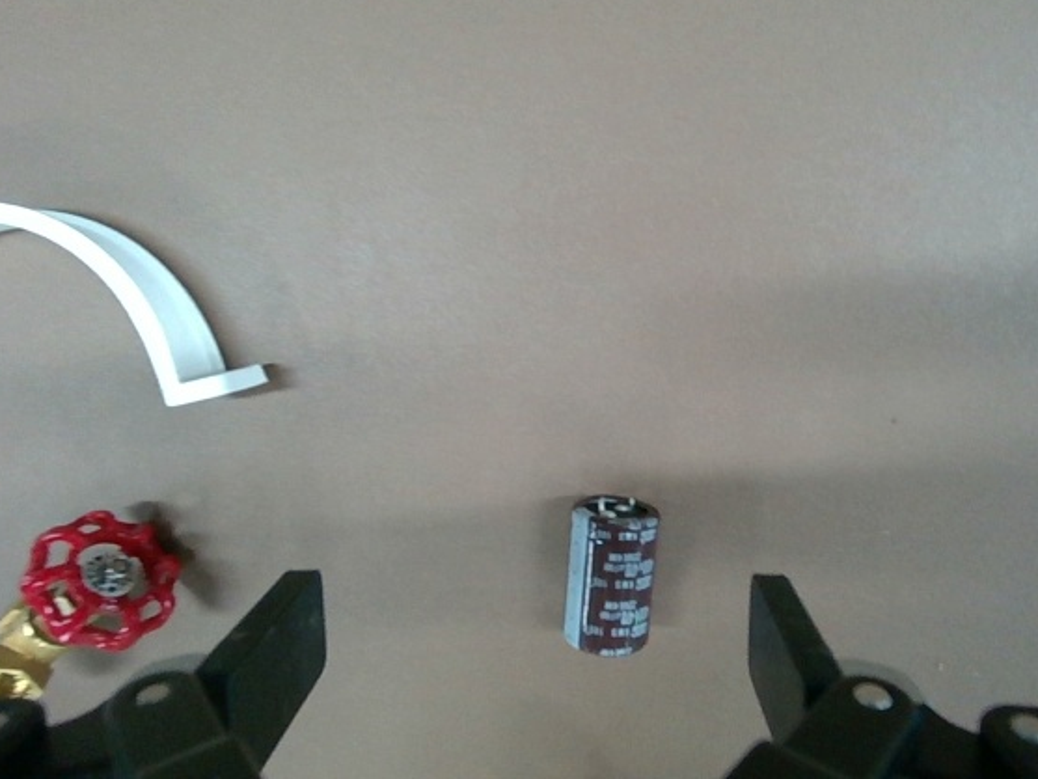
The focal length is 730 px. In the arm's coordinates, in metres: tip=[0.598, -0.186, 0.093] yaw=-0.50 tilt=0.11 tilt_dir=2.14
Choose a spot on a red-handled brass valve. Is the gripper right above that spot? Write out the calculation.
Red-handled brass valve: pixel (97, 584)
Spot straight below the gripper: (573, 519)
Offset right in the picture ≈ -0.166 m
Offset up in the picture ≈ -0.021 m
Picture right, in the arm's axes = (cos(yaw), sin(yaw)) = (cos(-0.50), sin(-0.50)) = (0.878, -0.479)
Picture up, in the arm's axes = (-sin(yaw), cos(yaw)) = (0.479, 0.878)
Move = offset right × picture right + offset up × picture up = -0.166 × (0.878, -0.479) + (-0.021) × (0.479, 0.878) = (-0.156, 0.061) m
New position = tip + move = (0.598, -0.186) + (-0.156, 0.061) = (0.442, -0.125) m
Length of the move = √((-0.156)² + 0.061²) = 0.168 m
Lined up (within 0.02 m)? 0.168 ≥ 0.02, so no
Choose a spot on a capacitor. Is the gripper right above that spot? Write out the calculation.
Capacitor: pixel (615, 528)
Spot straight below the gripper: (573, 519)
Offset right in the picture ≈ 0.014 m
Offset up in the picture ≈ -0.001 m
Picture right, in the arm's axes = (cos(yaw), sin(yaw)) = (cos(-0.50), sin(-0.50)) = (0.878, -0.479)
Picture up, in the arm's axes = (-sin(yaw), cos(yaw)) = (0.479, 0.878)
Move = offset right × picture right + offset up × picture up = 0.014 × (0.878, -0.479) + (-0.001) × (0.479, 0.878) = (0.012, -0.008) m
New position = tip + move = (0.598, -0.186) + (0.012, -0.008) = (0.610, -0.194) m
Length of the move = √(0.012² + (-0.008)²) = 0.014 m
Lined up (within 0.02 m)? 0.014 < 0.02, so yes
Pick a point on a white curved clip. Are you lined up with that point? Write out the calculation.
White curved clip: pixel (192, 373)
Spot straight below the gripper: (573, 519)
Offset right in the picture ≈ -0.138 m
Offset up in the picture ≈ 0.050 m
Picture right, in the arm's axes = (cos(yaw), sin(yaw)) = (cos(-0.50), sin(-0.50)) = (0.878, -0.479)
Picture up, in the arm's axes = (-sin(yaw), cos(yaw)) = (0.479, 0.878)
Move = offset right × picture right + offset up × picture up = -0.138 × (0.878, -0.479) + 0.050 × (0.479, 0.878) = (-0.097, 0.110) m
New position = tip + move = (0.598, -0.186) + (-0.097, 0.110) = (0.501, -0.076) m
Length of the move = √((-0.097)² + 0.110²) = 0.147 m
Lined up (within 0.02 m)? 0.147 ≥ 0.02, so no
